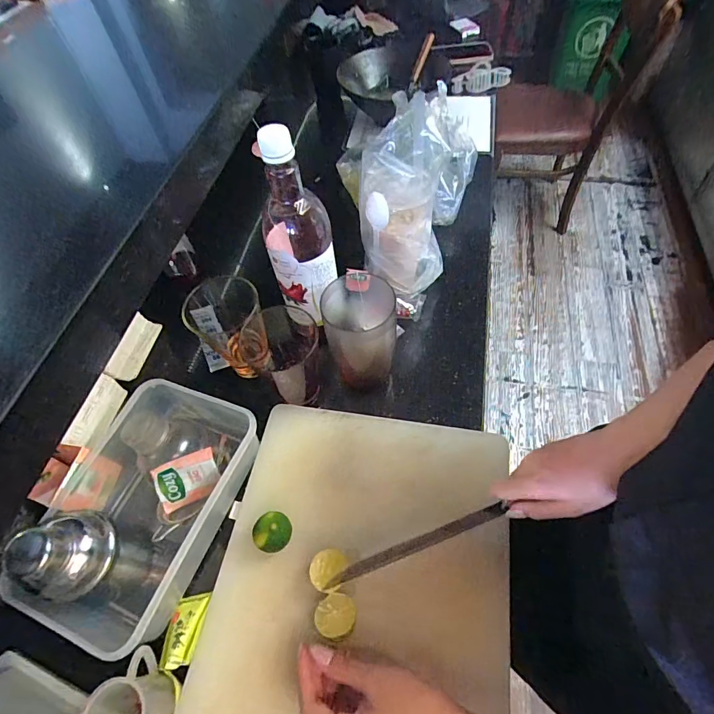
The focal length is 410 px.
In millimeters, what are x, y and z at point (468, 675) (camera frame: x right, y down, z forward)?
(99, 283, 364)

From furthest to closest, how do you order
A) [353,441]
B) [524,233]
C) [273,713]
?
[524,233]
[353,441]
[273,713]

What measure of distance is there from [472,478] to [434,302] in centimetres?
27.8

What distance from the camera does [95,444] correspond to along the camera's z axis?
52.7cm

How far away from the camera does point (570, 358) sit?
150.6 centimetres

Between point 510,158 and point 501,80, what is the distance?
2.467ft

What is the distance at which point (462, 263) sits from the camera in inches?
26.38

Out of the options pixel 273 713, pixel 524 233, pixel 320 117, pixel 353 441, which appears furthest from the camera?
pixel 524 233

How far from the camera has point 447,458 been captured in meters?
0.485

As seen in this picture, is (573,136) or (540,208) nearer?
(573,136)

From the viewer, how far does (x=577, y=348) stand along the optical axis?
152.0 centimetres

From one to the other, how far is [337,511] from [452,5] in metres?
1.263

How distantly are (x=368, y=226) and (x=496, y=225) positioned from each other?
5.249ft

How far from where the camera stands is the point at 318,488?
485 millimetres

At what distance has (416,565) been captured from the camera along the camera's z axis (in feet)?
1.419

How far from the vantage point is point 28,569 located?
34.7 centimetres

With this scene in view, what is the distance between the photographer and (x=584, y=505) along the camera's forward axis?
37.0 centimetres

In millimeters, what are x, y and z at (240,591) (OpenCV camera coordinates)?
(-120, 242, 422)

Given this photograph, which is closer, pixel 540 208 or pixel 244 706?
pixel 244 706

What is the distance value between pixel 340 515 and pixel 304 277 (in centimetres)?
28.0

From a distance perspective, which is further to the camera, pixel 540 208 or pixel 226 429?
pixel 540 208

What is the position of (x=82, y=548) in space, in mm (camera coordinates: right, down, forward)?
(-259, 181, 386)

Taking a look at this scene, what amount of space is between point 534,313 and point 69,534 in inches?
63.52
